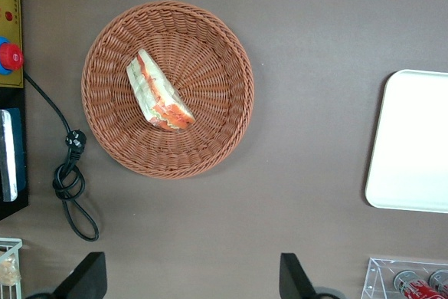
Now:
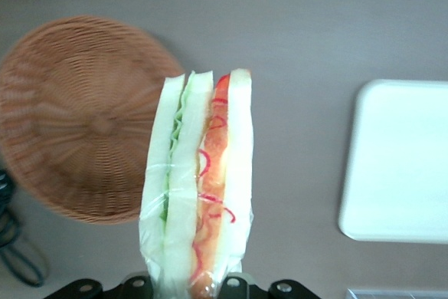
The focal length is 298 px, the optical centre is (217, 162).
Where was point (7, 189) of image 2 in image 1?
[80, 147]
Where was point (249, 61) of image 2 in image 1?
[294, 48]
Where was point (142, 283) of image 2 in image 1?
on the gripper
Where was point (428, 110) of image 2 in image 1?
[443, 97]
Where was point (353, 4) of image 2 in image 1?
[384, 6]
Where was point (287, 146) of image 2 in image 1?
[323, 122]
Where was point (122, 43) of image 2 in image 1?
[197, 25]
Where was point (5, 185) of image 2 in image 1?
[79, 143]
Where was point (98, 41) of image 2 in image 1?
[176, 23]
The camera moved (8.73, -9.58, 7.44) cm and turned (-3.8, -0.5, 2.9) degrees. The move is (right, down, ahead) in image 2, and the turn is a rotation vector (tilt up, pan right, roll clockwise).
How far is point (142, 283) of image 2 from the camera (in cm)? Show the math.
In image 1: it moves with the camera, so can't triangulate
Estimated depth: about 11.7 cm
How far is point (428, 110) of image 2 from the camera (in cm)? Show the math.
In image 1: (443, 97)
Lens distortion: small
Without the rotation = (443, 97) rotated by (3.8, 0.5, -2.9) degrees = (447, 64)
Shift in y = 64 - 110 = -46 px
Pixels from centre = 64 - 162 = -98 px
Depth = (focal length * move down - pixels from centre * move ahead) / shift = (298 * (-9.58) - (-98) * 7.44) / (-46) = (-2854.84 - (-729.12)) / (-46) = -2125.72 / (-46) = 46.2 cm
